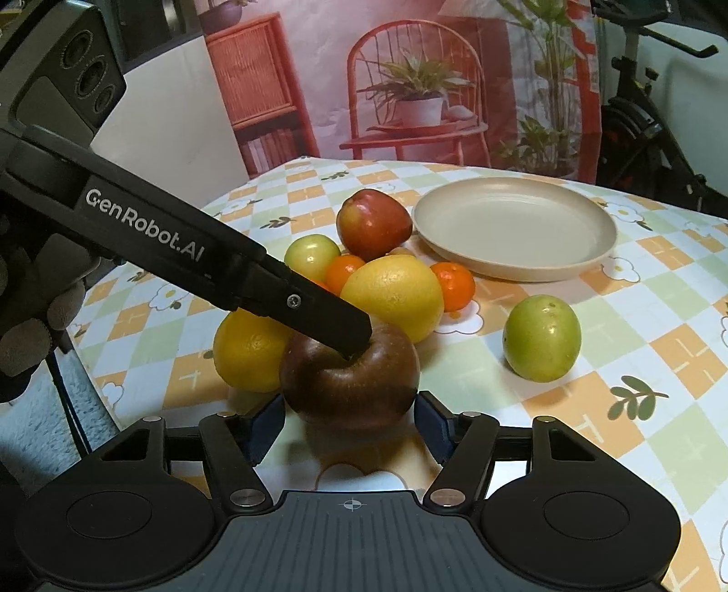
Point (218,153) appears at a camera distance of 1085 millimetres.
Relative to the camera, point (175,360) sits at a depth of 250 millimetres.
The depth of point (422,484) is 145 millimetres.
Between point (429,208) and point (392,108), the object deeper in the scene is point (392,108).
